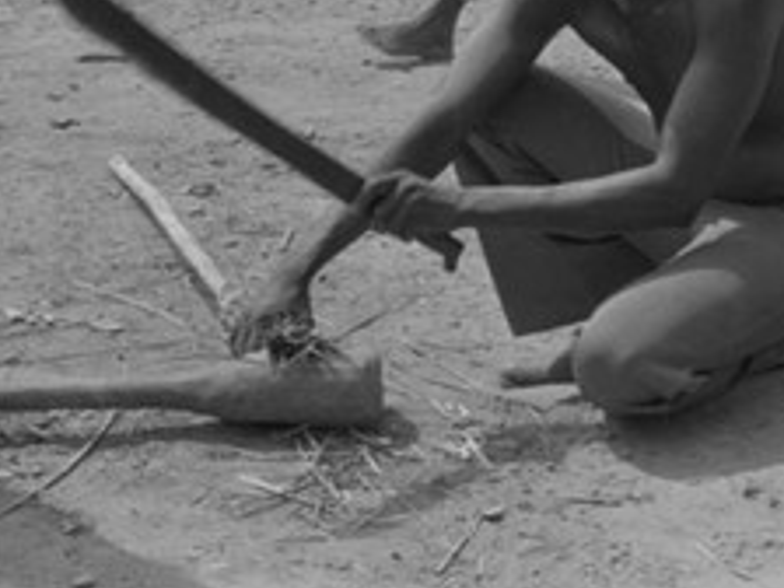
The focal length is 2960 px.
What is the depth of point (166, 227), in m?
6.57
